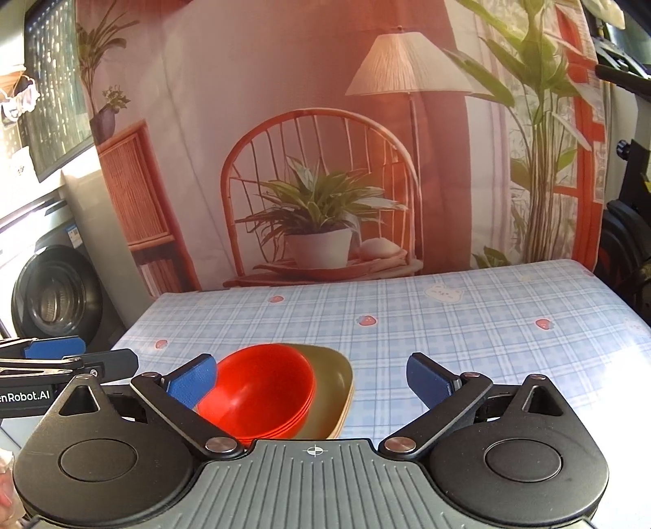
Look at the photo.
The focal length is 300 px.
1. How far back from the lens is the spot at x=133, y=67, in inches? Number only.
18.7
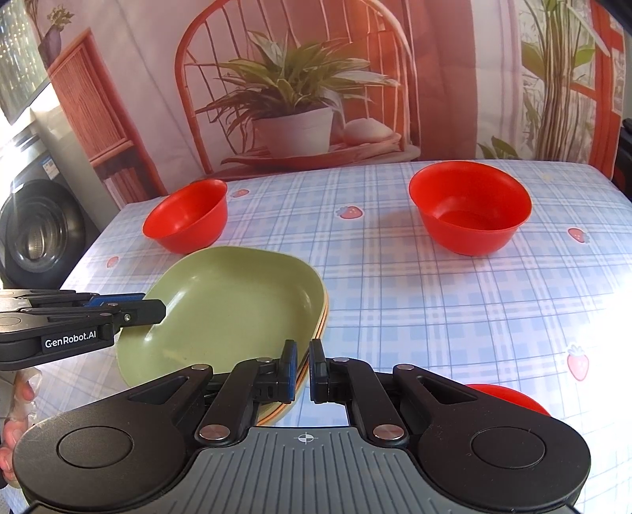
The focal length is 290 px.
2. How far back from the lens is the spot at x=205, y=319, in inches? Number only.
8.3
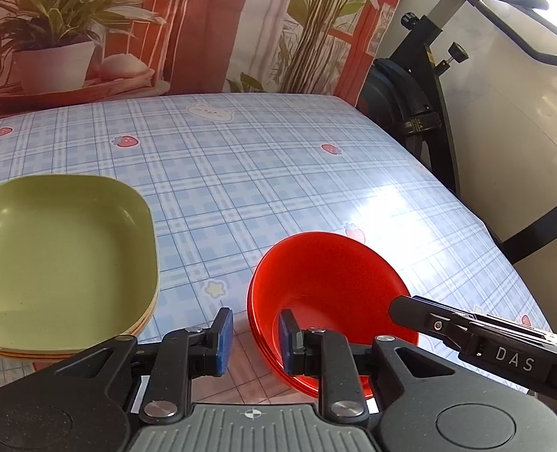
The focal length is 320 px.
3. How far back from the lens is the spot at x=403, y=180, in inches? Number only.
17.9
